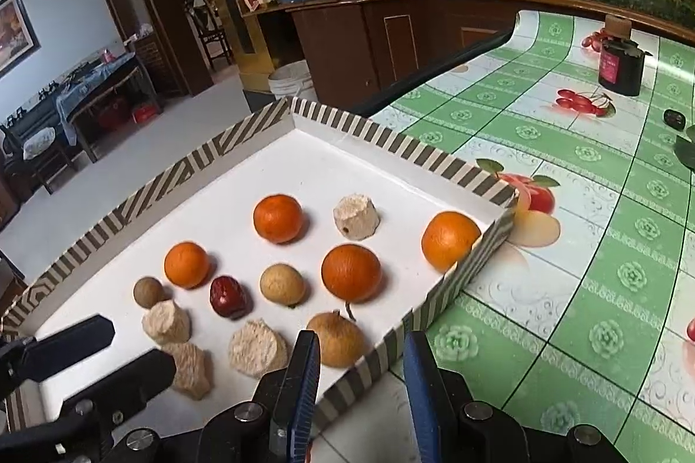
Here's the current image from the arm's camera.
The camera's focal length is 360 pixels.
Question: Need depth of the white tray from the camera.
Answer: 11.6 inches

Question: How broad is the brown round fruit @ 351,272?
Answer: 1.2 inches

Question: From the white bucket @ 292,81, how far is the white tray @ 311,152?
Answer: 64.1 inches

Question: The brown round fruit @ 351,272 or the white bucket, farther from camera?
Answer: the white bucket

